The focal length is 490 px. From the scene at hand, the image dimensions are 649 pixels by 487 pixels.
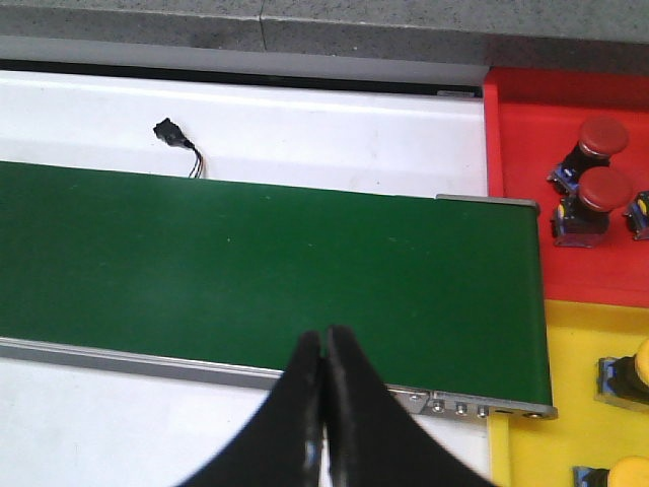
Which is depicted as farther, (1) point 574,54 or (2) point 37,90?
(2) point 37,90

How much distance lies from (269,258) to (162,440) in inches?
6.28

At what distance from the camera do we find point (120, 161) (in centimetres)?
50.7

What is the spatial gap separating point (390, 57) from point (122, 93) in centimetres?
29.9

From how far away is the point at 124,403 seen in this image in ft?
1.29

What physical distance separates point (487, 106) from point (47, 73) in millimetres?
490

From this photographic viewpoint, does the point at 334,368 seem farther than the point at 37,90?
No

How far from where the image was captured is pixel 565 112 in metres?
0.50

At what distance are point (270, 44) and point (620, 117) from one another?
0.35 metres

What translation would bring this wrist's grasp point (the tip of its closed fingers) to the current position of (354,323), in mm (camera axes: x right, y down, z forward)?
(18, 31, 230)

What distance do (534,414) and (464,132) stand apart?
11.28 inches

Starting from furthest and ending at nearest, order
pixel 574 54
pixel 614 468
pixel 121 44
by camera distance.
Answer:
pixel 121 44
pixel 574 54
pixel 614 468

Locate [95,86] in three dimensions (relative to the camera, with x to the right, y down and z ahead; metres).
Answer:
(-0.261, -0.164, 0.562)

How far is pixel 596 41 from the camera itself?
0.43 meters

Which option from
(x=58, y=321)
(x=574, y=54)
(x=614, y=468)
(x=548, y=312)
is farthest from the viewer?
(x=574, y=54)

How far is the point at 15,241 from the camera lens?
1.298 feet

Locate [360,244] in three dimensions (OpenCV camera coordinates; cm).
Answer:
(2.4, 0.9, 37.6)

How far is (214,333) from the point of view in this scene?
35.1 centimetres

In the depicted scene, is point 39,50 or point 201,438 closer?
point 201,438

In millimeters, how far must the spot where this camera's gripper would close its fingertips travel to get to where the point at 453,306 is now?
246

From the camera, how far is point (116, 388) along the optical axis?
40.0 cm

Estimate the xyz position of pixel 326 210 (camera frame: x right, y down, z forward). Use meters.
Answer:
(-0.002, -0.018, 0.391)

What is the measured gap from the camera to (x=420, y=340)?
0.34 metres

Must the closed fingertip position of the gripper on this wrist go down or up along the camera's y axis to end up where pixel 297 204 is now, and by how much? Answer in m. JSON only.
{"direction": "up", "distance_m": 0.054}

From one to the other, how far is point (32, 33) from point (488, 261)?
510 millimetres

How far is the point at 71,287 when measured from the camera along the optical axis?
375mm

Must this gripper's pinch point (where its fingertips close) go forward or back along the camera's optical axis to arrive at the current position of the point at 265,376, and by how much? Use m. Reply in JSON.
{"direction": "forward", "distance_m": 0.222}
